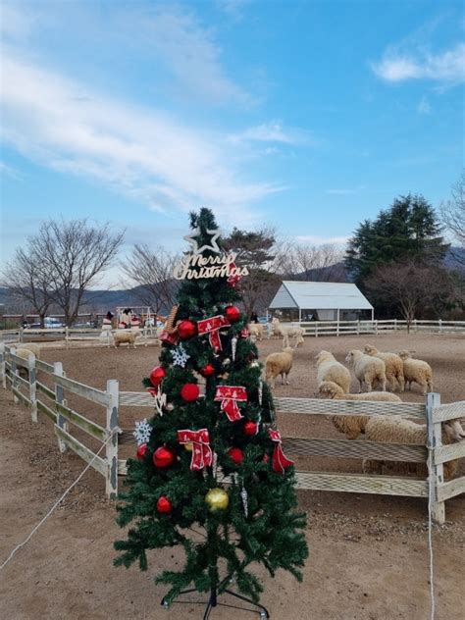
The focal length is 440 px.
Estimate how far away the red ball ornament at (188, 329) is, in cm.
285.0
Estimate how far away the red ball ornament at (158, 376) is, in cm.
293.9
